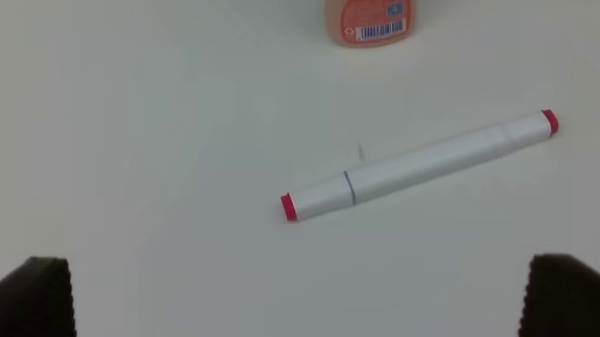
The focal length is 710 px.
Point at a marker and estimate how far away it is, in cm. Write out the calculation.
Position in the image: (378, 178)
Opposite edges: (283, 208), (559, 122)
Size in the image = √((559 − 283)² + (208 − 122)²) = 289 px
Actual size ≈ 15.7 cm
Depth = focal length × actual size / size in the image = 710 × 15.7 / 289 = 38.6 cm
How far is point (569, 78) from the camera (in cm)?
41.8
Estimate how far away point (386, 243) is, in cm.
37.0
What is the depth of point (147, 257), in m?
0.38
